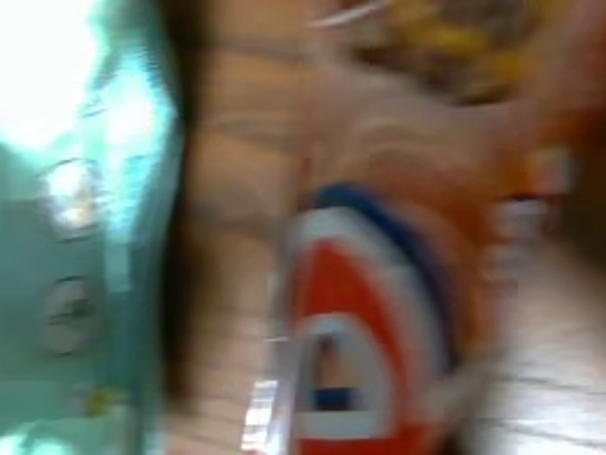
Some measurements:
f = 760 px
Compute the norm of the vector from the spot at (551, 207) to the spot at (449, 370).
1. 0.04 m
2. 0.08 m
-> 1. 0.04 m
When you look at this picture and think about how far things are from the camera, which would you say is nearer, the spot at (5, 275) or the spot at (191, 270)?
1. the spot at (5, 275)
2. the spot at (191, 270)
-> 1. the spot at (5, 275)
Now find how far the spot at (5, 275) is from the spot at (254, 196).
1. 0.04 m
2. 0.02 m
-> 1. 0.04 m
